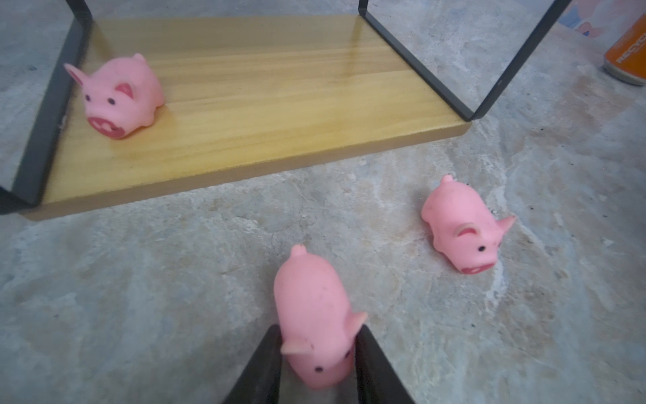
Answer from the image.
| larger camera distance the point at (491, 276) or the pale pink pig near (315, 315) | The point at (491, 276). |
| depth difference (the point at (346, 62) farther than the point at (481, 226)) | 102 mm. |
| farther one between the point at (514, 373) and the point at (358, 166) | The point at (358, 166). |
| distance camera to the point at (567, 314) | 121 mm. |
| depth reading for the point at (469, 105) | 218 mm. |
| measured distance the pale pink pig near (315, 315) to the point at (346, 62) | 212 mm. |
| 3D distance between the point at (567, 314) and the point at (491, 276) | 40 mm. |
